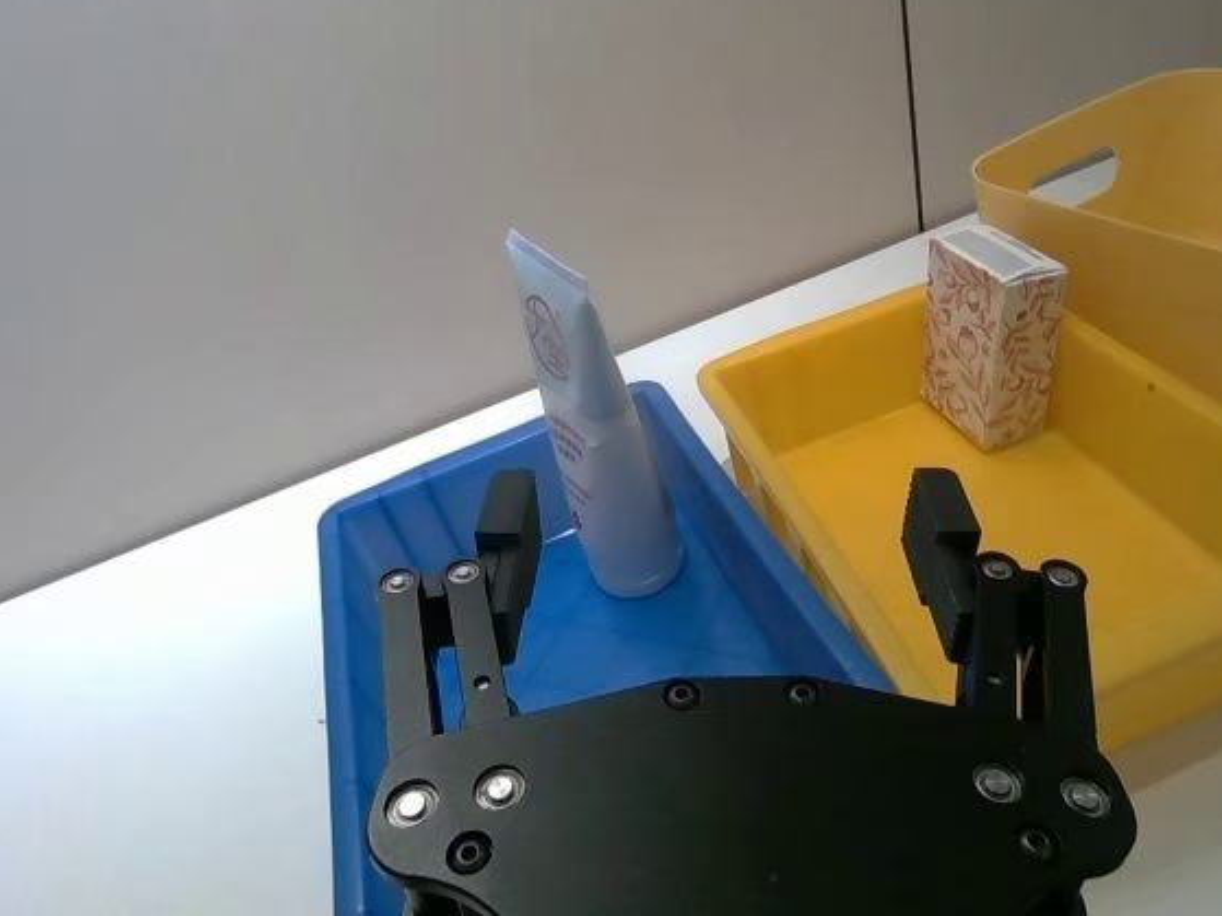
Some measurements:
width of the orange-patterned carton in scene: 6.0 cm
